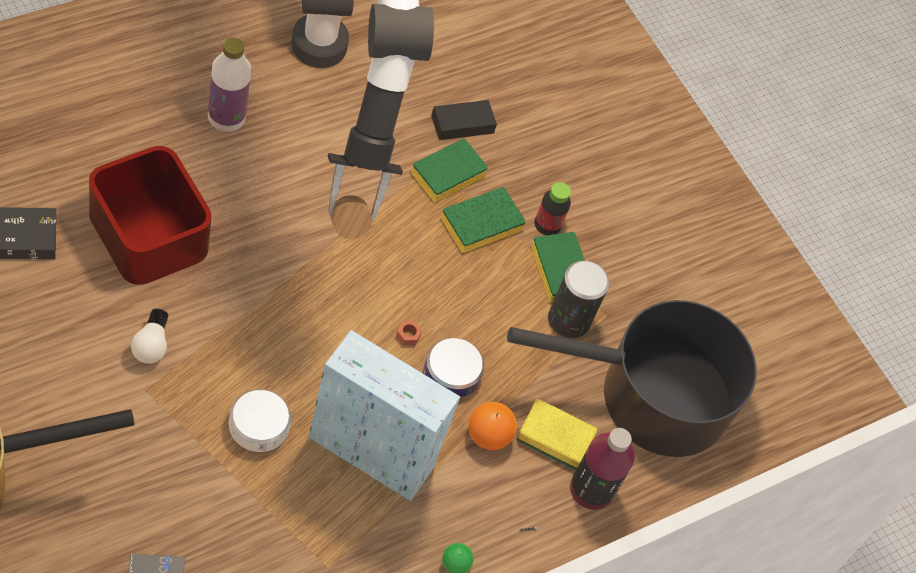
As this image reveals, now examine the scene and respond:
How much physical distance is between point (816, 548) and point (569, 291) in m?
0.614

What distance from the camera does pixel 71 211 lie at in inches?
102.60

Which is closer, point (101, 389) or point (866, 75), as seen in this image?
point (101, 389)

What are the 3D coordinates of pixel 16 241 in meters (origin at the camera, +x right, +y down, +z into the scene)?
(-0.633, -0.065, 2.534)

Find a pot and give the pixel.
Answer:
(670, 373)

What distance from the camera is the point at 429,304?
262.9 cm

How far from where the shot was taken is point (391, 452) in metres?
2.381

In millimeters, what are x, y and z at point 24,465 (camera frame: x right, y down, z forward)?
(-586, 241, 2386)

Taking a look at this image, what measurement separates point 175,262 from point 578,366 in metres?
0.611

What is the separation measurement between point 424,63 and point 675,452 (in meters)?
0.772

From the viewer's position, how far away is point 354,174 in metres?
2.728

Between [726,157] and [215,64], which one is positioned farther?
[726,157]

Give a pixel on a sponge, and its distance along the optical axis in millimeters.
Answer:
[482,219], 2694 millimeters

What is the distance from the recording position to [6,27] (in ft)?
9.054

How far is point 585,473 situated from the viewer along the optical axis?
2441 mm

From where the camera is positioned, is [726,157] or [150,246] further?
[726,157]

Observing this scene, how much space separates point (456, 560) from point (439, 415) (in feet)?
0.728

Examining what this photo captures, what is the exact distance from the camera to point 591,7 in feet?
9.815

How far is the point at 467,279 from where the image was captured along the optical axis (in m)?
2.663
